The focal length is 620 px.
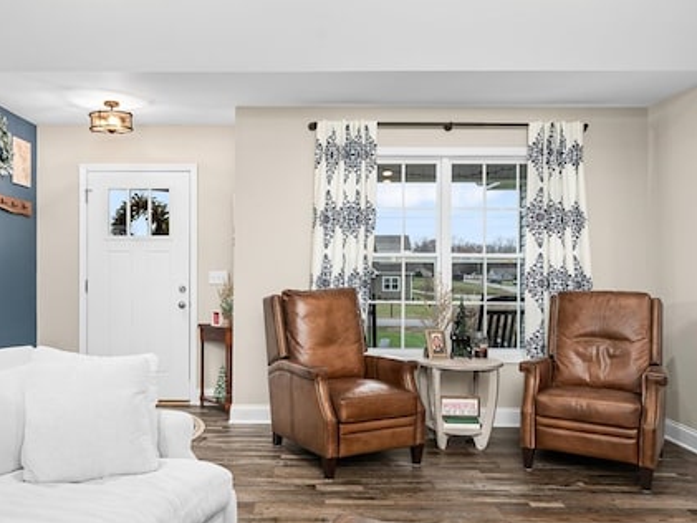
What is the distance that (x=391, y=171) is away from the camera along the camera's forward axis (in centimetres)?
480

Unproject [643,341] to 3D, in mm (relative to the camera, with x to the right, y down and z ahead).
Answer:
(1840, 504, 4036)

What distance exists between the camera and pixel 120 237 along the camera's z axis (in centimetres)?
526

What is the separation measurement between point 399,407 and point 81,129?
365cm

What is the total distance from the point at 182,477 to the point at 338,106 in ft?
10.6

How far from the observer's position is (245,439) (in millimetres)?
4254

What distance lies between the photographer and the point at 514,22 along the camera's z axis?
3605 millimetres

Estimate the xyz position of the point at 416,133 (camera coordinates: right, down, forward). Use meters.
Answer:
(0.51, -0.98, 4.77)

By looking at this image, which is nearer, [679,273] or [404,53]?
[404,53]

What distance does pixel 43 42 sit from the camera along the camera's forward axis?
351cm

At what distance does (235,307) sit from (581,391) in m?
2.44

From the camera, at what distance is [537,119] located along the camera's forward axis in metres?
4.80

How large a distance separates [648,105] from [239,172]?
3097 millimetres

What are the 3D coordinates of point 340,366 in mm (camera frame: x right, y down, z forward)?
(-63, 709, 4175)

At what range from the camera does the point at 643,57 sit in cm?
385

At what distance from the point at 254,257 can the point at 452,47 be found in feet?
6.72

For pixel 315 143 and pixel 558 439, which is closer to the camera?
pixel 558 439

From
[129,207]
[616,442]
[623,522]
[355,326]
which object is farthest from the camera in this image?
[129,207]

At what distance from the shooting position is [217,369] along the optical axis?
531cm

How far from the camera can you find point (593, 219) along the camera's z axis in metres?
4.84

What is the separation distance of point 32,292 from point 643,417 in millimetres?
4686

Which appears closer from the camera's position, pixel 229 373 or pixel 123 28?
pixel 123 28

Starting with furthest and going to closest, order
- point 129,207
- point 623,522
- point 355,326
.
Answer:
point 129,207, point 355,326, point 623,522
